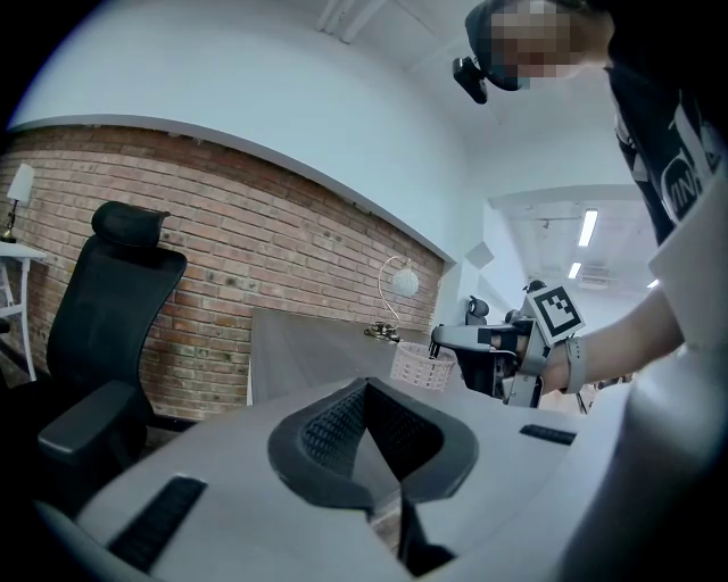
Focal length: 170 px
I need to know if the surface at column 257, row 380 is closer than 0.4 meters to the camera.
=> yes
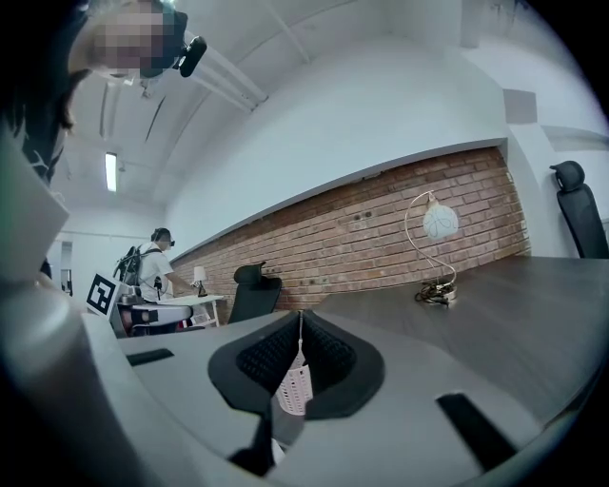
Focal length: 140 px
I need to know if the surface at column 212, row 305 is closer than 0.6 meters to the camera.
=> no
